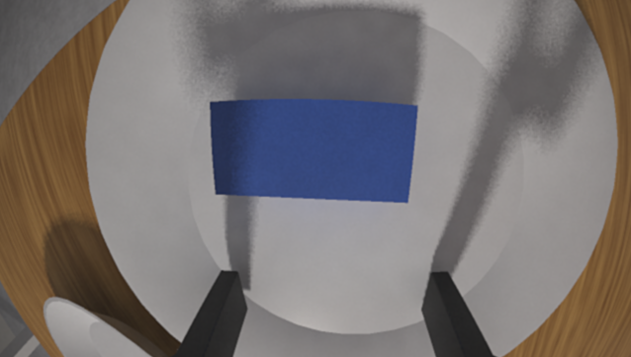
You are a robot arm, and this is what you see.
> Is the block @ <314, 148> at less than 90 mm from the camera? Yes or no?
Yes
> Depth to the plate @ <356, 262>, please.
100 mm
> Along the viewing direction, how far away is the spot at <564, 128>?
72 mm
